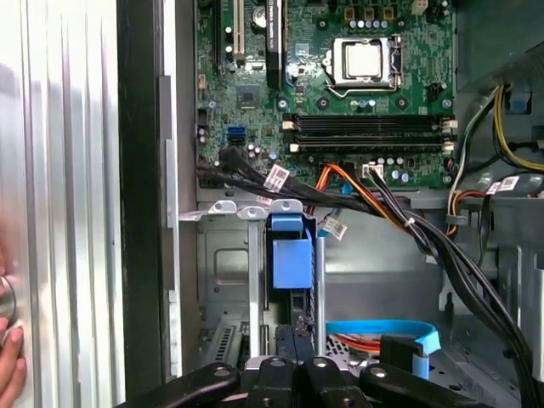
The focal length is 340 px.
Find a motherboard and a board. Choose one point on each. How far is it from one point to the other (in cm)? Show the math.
Motherboard: pixel (310, 84), depth: about 31.7 cm
Board: pixel (235, 93), depth: about 31.6 cm
Offset in the image plane: about 7.2 cm
Depth offset = 31.7 - 31.6 = 0.1 cm
Total distance = sqrt(offset in the image plane^2 + depth offset^2) = sqrt(7.2^2 + 0.1^2) = 7.2 cm
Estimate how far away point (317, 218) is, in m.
0.28
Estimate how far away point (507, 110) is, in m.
0.33
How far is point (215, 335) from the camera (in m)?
0.30
